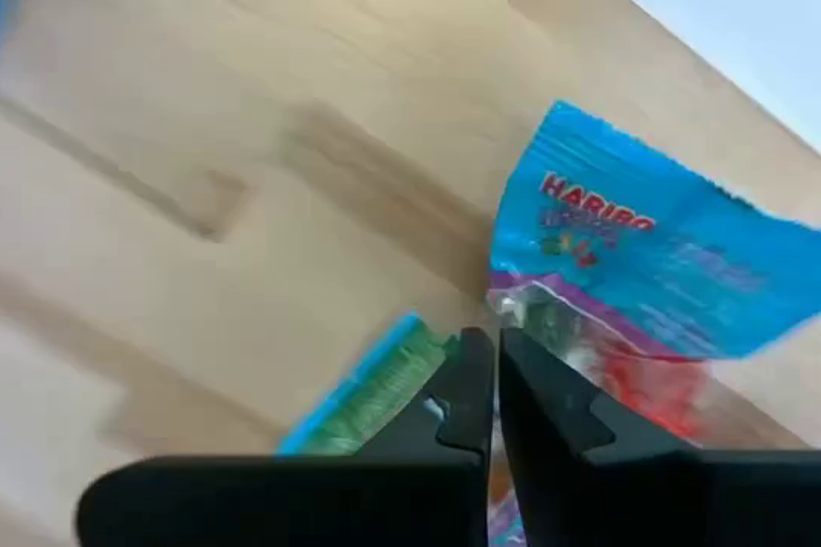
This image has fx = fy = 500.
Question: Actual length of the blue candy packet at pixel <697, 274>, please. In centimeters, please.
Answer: Approx. 7.6 centimetres.

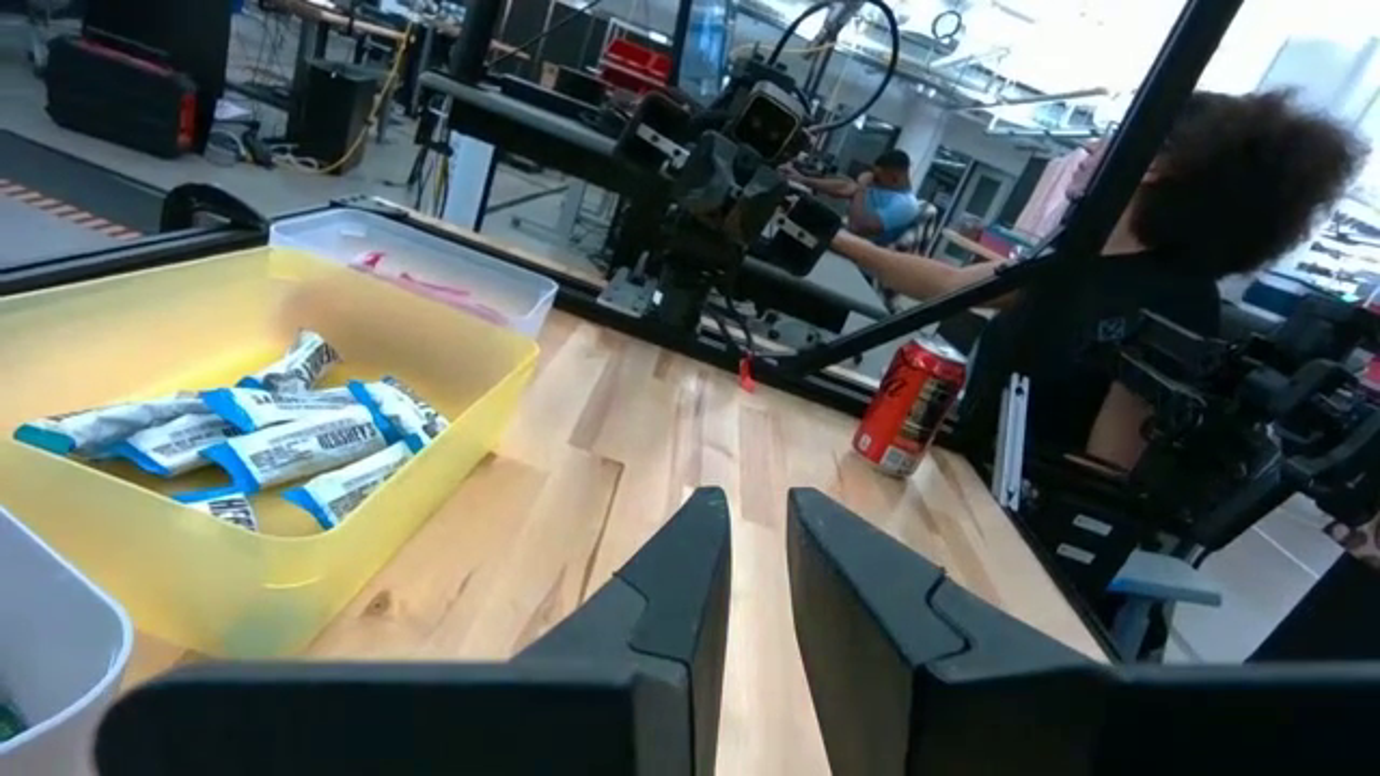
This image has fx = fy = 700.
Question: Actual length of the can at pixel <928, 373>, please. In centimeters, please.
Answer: Approx. 12.7 centimetres.

